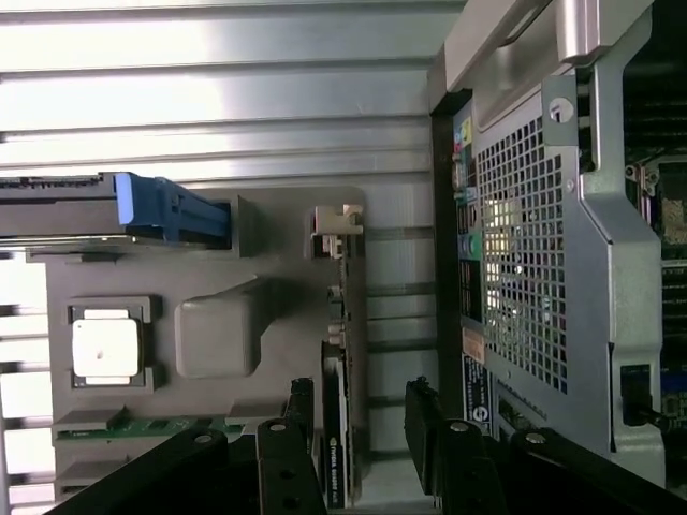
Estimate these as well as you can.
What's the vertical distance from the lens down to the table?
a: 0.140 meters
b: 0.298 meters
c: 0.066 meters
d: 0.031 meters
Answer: b
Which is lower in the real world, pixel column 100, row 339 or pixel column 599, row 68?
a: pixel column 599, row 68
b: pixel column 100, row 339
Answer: b
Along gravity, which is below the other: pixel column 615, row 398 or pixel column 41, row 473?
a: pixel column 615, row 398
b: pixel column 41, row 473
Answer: b
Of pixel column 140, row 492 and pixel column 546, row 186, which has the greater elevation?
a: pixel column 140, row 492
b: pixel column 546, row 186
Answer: a
